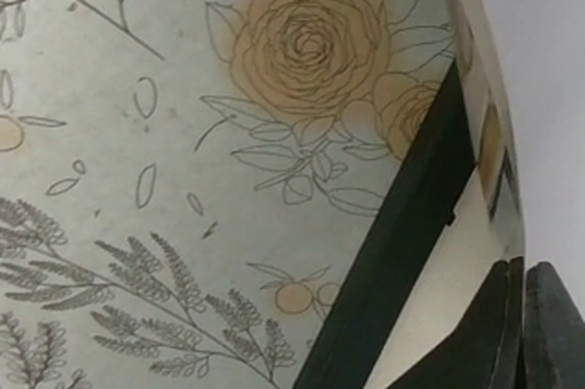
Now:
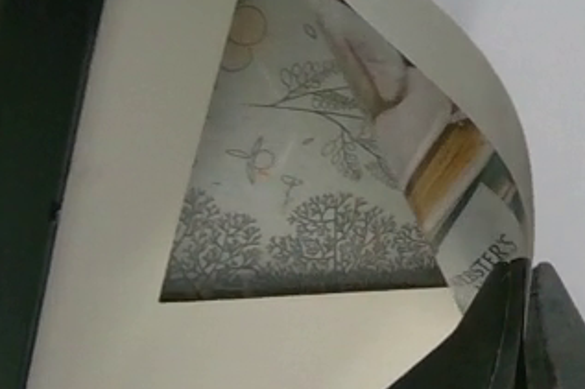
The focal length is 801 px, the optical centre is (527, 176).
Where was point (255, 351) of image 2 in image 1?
hidden
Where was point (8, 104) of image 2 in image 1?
[439, 141]
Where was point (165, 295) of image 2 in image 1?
hidden
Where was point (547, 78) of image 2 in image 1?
out of view
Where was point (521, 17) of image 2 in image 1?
out of view
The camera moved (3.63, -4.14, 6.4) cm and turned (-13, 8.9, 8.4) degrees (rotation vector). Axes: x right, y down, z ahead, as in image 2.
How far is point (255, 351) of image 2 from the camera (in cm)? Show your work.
Match in image 1: hidden, so can't triangulate
Depth by eye ~ 22.8 cm
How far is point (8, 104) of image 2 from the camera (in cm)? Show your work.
Match in image 1: (439, 141)
Lens distortion: too large to triangulate
Depth by eye ~ 15.8 cm
